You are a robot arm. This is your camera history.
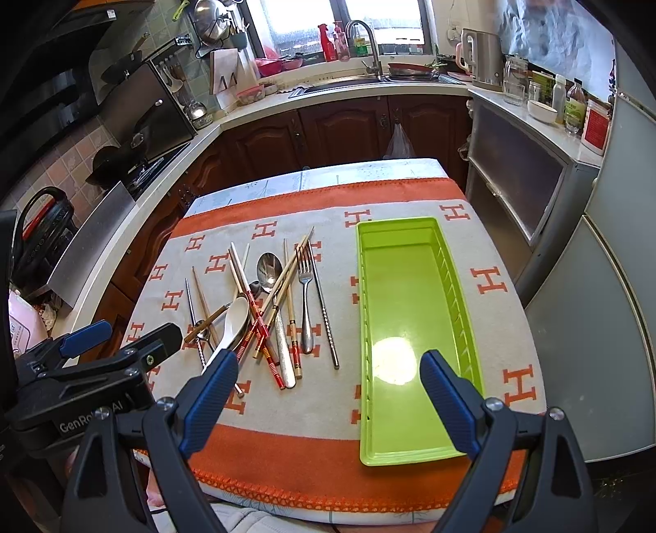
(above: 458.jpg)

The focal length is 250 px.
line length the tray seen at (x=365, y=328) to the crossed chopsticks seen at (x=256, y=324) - 15 cm
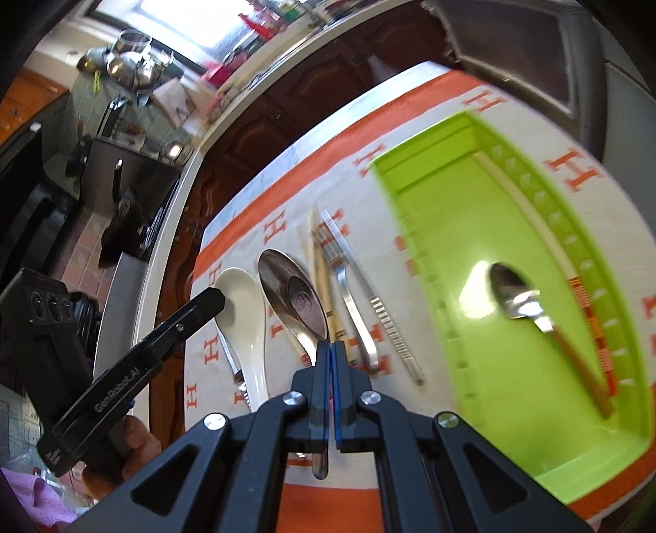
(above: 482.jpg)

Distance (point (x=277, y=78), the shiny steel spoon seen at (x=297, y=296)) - 91 cm
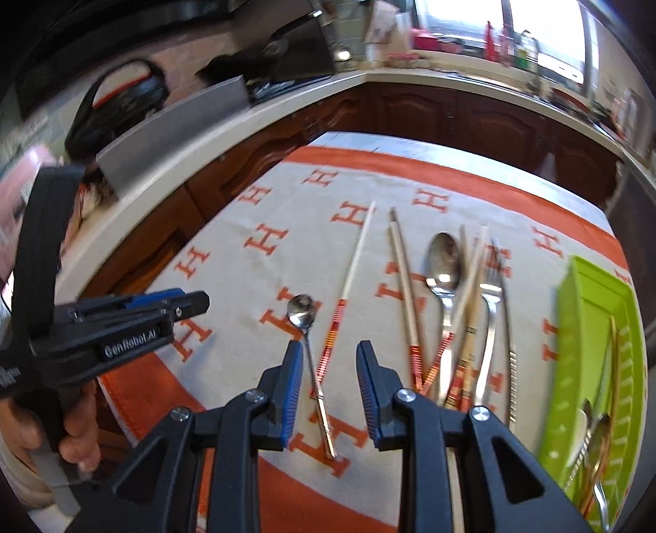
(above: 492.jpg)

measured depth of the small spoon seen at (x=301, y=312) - 22 cm
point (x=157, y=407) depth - 18 cm
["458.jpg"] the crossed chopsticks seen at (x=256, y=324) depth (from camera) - 32 cm
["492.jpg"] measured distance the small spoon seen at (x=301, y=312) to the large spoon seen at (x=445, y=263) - 14 cm
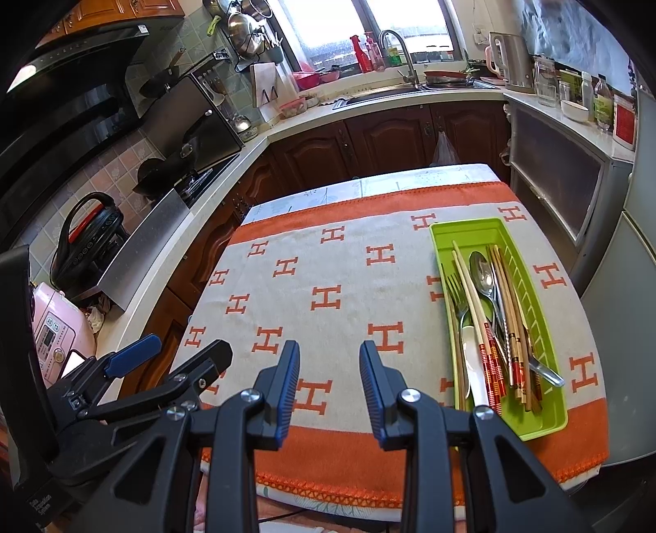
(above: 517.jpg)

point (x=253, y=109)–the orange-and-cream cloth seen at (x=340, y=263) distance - 108 cm
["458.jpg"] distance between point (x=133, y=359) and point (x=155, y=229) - 65 cm
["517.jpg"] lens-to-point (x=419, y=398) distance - 8 cm
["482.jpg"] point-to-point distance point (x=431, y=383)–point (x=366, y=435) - 12 cm
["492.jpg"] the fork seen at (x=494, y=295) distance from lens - 20 cm
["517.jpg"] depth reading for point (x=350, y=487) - 20 cm
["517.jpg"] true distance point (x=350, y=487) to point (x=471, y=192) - 53 cm
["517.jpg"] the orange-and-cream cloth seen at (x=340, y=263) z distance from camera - 42 cm
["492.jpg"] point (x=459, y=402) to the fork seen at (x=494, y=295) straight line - 11 cm
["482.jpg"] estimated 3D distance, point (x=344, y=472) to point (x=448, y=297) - 17 cm
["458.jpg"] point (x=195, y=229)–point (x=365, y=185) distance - 40 cm
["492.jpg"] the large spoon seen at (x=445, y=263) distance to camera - 21 cm
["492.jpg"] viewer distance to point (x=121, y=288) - 31 cm
